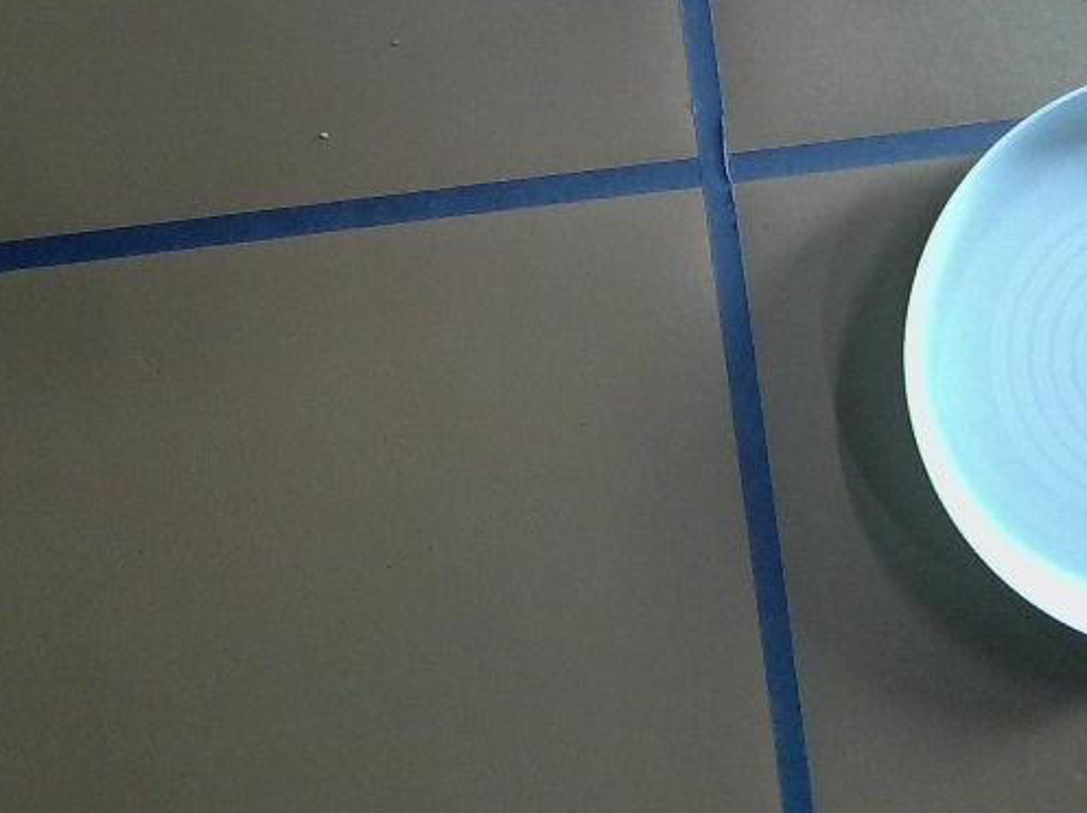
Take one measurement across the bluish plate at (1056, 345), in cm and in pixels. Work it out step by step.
Actual size ≈ 16.7 cm
Opposite edges: (1056, 99), (1056, 621)
Apparent size = 621 - 99 = 522 px
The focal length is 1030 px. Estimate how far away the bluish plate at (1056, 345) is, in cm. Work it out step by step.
Distance from the camera = focal length · actual size / apparent size = 1030 · 16.7 / 522 = 33.0 cm
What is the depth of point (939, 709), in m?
0.346
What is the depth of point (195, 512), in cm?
34.7
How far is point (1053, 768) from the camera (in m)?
0.345
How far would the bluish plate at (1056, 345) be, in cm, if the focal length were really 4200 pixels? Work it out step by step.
Distance from the camera = focal length · actual size / apparent size = 4200 · 16.7 / 522 = 134.4 cm
